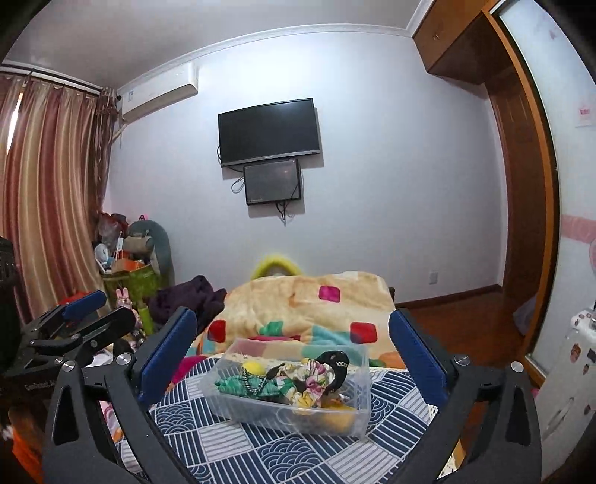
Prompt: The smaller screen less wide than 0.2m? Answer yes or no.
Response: No.

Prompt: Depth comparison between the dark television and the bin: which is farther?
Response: The dark television.

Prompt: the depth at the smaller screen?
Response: 1.52m.

